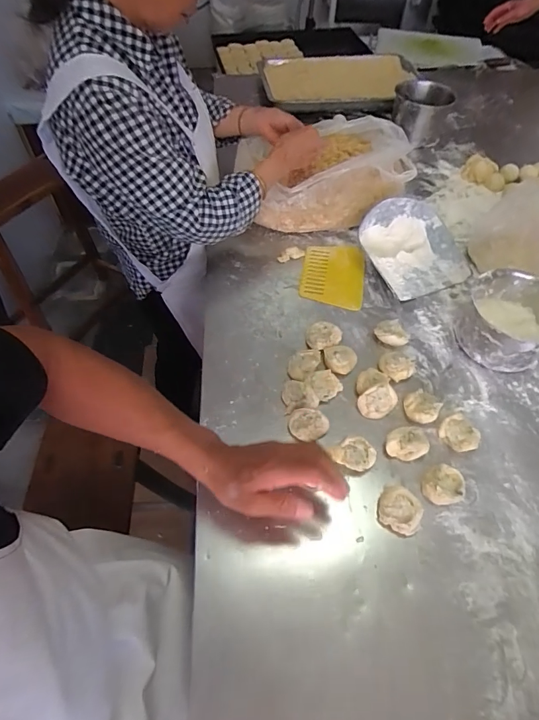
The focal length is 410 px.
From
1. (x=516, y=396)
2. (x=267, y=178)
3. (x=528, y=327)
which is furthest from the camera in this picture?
(x=267, y=178)

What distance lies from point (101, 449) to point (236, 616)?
0.451 meters

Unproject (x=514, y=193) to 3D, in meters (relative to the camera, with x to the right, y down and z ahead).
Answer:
(0.480, -0.324, 0.794)

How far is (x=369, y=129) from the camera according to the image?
2.928 ft

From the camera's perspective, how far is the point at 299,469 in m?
0.440

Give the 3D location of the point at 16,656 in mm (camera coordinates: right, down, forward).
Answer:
(-181, 211, 290)

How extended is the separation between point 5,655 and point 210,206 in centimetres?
64.0

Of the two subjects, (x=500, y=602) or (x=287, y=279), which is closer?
(x=500, y=602)

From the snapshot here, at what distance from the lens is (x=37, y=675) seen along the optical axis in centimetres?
30.3

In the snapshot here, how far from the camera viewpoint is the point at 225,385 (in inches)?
25.23

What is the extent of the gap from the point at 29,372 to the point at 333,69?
54.35 inches

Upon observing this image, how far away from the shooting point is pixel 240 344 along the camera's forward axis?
27.53 inches

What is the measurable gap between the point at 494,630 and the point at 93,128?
0.832 meters

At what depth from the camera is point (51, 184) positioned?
142.5 centimetres

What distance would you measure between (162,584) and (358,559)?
250 mm

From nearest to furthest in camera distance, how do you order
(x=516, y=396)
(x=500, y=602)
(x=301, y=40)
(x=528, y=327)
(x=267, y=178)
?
(x=500, y=602) < (x=516, y=396) < (x=528, y=327) < (x=267, y=178) < (x=301, y=40)

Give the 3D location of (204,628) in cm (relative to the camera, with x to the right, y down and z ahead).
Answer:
(-7.8, 32.2, 48.7)

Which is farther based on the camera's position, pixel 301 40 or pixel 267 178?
pixel 301 40

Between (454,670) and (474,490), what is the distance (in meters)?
0.211

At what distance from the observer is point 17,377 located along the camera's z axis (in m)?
0.406

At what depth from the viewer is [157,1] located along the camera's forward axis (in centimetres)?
62.3

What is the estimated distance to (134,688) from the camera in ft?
1.486

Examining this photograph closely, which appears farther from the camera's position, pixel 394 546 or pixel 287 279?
pixel 287 279
